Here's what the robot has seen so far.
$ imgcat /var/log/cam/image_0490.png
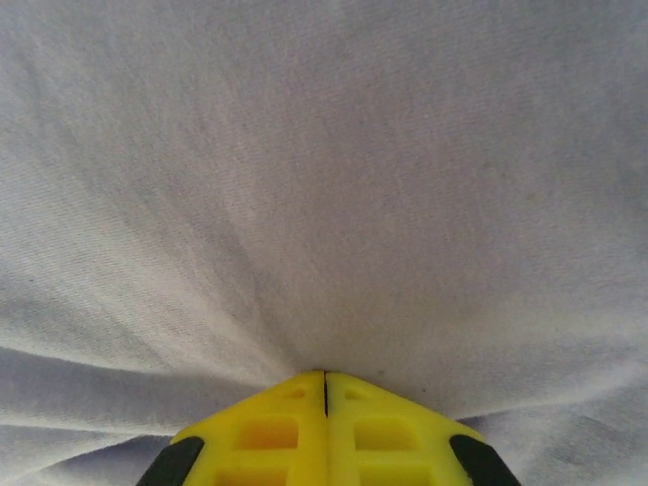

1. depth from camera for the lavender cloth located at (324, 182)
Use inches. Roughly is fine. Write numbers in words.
Three inches
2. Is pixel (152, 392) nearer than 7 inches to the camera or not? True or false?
True
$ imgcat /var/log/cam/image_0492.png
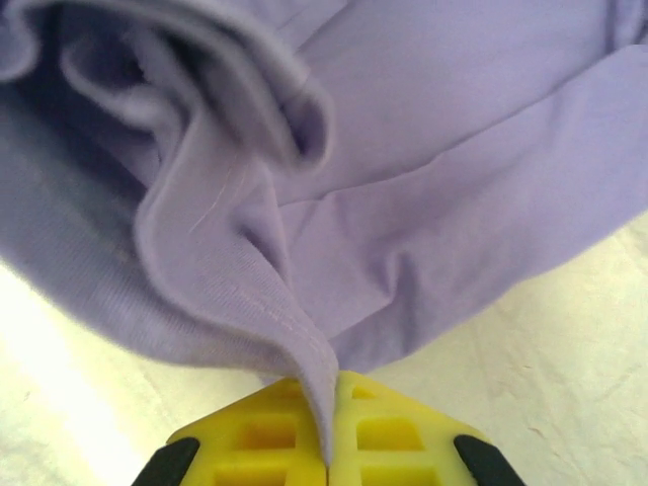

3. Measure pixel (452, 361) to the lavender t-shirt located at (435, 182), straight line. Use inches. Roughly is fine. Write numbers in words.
Four inches
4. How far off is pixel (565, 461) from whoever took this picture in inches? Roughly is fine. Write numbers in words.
Nine inches
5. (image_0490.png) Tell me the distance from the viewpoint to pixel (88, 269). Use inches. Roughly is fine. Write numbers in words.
Three inches
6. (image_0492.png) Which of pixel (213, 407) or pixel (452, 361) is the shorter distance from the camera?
Pixel (213, 407)
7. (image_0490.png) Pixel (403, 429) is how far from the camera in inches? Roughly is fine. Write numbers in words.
Three inches
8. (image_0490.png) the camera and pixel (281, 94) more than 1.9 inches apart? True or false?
True
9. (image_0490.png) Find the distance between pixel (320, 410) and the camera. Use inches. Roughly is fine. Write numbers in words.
Three inches
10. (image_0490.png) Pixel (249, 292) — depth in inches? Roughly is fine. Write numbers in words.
Three inches
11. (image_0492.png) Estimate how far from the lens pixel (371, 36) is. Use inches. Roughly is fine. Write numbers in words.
Eight inches
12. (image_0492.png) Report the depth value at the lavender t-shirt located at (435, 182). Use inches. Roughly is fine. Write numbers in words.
Eight inches
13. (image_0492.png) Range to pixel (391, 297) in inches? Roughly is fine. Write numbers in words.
Eight inches
